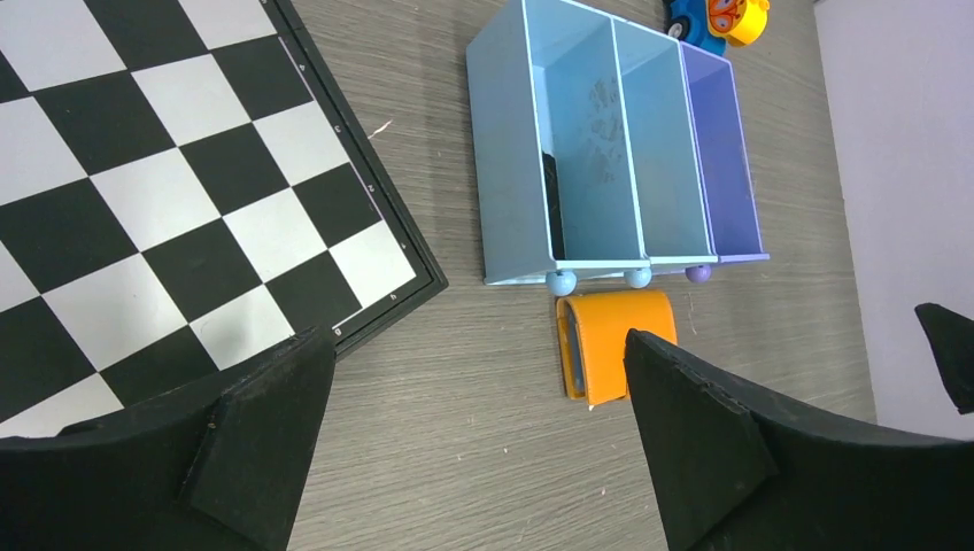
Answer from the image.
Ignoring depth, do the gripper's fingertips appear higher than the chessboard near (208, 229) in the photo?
no
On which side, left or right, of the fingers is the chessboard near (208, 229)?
left
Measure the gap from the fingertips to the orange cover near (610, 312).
9.0 in
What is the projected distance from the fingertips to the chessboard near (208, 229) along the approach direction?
3.0 in
